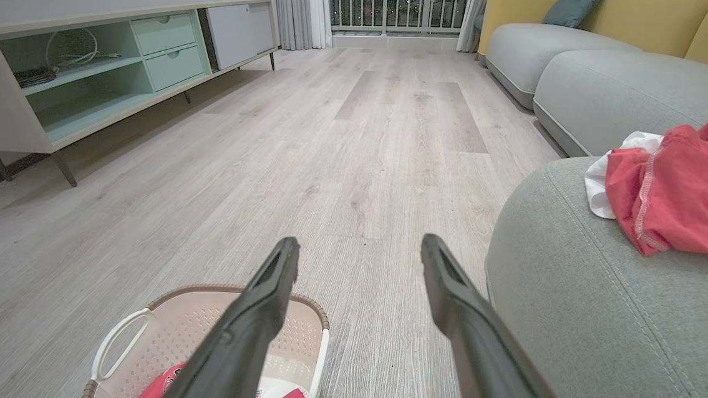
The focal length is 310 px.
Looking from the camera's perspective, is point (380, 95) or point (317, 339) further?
point (380, 95)

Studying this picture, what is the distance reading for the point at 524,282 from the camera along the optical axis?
0.420m

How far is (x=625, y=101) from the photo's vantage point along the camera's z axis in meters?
0.876

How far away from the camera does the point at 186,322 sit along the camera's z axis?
0.539 meters

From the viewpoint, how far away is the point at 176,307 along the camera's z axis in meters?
0.522

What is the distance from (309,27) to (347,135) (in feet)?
9.071

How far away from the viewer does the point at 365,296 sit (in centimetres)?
70.1

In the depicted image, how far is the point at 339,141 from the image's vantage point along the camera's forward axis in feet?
4.736

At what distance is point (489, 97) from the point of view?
202.9 centimetres

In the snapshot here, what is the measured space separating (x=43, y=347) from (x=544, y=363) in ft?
2.920

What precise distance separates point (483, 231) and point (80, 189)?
4.583 ft

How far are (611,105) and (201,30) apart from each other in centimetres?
192.4

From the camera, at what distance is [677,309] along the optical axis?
0.789 ft

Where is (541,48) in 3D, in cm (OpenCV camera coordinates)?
(96.8, -77.6, 157.2)

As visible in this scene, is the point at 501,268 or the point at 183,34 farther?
the point at 183,34

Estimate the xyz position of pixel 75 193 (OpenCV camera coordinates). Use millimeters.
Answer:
(-1004, -21, 1104)

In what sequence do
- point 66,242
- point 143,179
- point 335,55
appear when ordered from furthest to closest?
point 335,55 > point 143,179 > point 66,242

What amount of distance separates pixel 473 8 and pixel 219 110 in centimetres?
313.2

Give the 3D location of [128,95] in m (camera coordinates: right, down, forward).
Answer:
(-1.052, -0.481, 1.431)

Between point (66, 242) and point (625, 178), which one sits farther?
point (66, 242)

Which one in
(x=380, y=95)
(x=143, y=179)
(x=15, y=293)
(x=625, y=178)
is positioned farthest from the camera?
(x=380, y=95)

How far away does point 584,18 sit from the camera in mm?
2137

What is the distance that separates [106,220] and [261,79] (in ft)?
6.029
